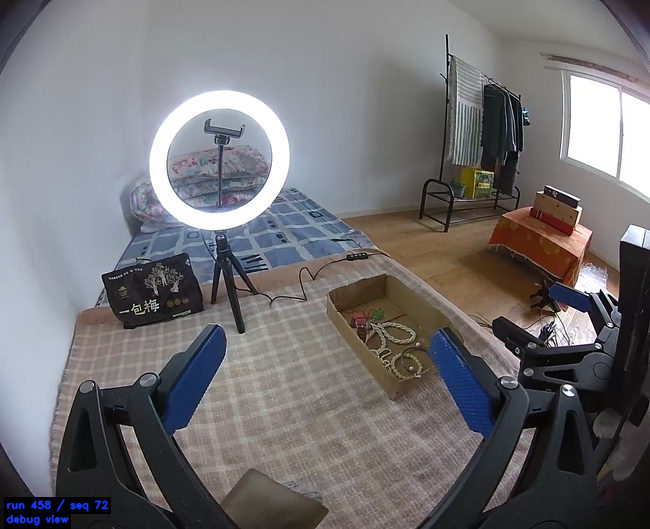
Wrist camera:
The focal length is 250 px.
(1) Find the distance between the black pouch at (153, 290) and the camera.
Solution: ~47.0 centimetres
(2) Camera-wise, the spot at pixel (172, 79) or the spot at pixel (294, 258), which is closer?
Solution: the spot at pixel (294, 258)
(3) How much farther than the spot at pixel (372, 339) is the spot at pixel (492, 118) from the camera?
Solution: ~117.2 centimetres
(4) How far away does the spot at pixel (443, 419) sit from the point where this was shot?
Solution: ~31.1 centimetres
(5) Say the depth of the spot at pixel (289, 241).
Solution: ~93.8 centimetres
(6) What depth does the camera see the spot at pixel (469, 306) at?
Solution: ~105.9 centimetres
